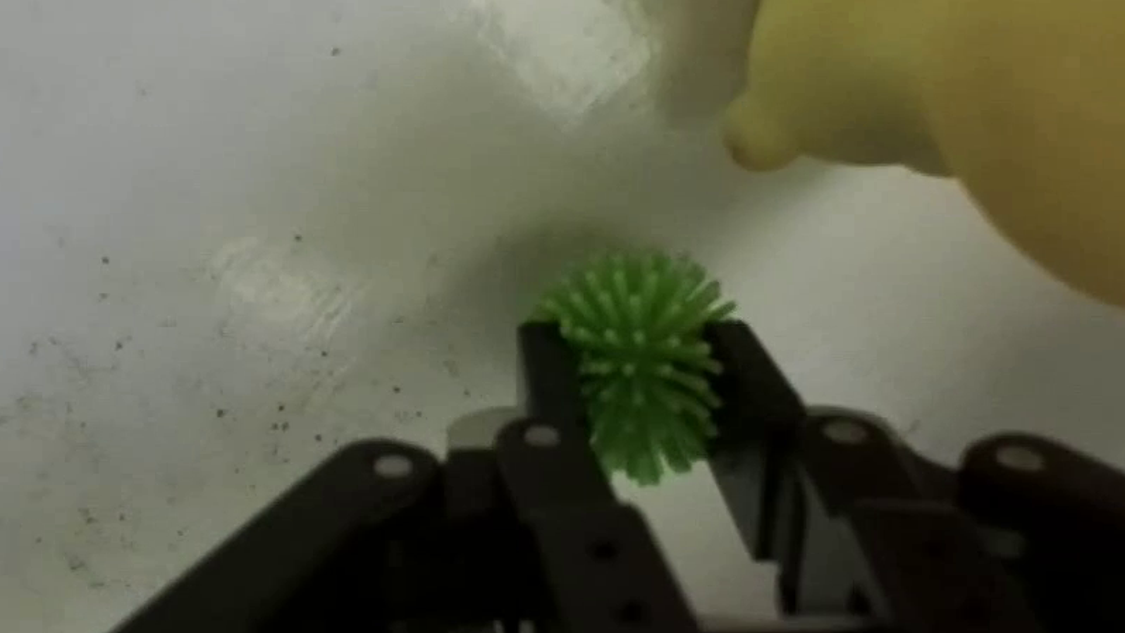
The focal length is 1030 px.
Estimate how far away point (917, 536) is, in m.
0.10
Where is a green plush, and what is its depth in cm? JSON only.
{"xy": [644, 402], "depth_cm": 16.1}
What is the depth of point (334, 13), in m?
0.17
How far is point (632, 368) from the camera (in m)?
0.16
